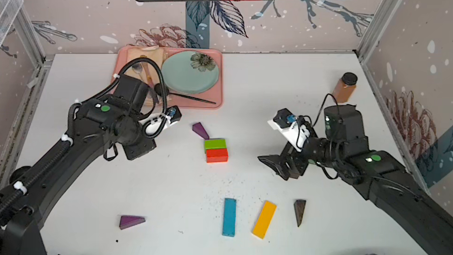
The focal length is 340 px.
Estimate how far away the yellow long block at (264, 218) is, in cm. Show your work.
Edge pixels: (257, 236), (271, 201)
Physical span: about 9.7 cm
Span in the image = sqrt((271 - 257)^2 + (236 - 201)^2) = 38 px
Depth = focal length * physical span / span in the image = 340 * 9.7 / 38 = 86.8 cm
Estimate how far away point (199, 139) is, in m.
1.010
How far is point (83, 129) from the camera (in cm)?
55.0
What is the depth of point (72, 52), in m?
1.267
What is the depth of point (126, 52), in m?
1.231
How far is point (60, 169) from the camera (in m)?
0.486
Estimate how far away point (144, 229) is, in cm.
84.8
